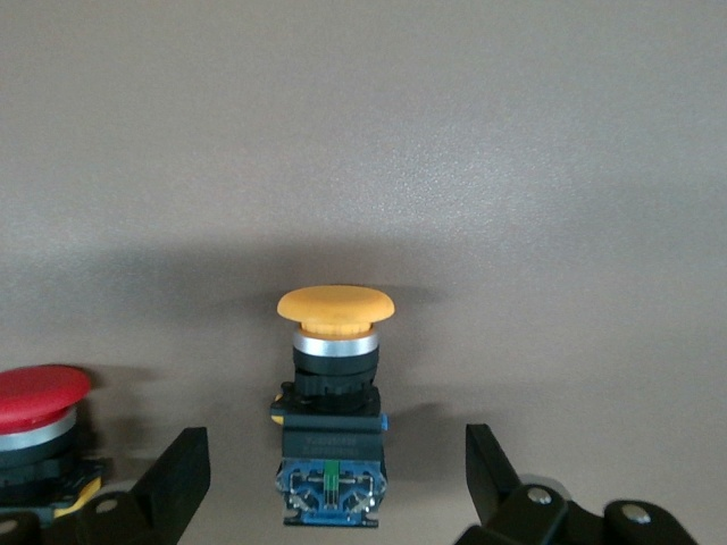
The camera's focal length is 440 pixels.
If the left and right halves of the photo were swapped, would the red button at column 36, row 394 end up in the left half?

no

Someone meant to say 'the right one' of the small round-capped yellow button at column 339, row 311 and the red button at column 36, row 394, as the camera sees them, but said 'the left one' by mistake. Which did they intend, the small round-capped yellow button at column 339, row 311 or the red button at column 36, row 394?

the small round-capped yellow button

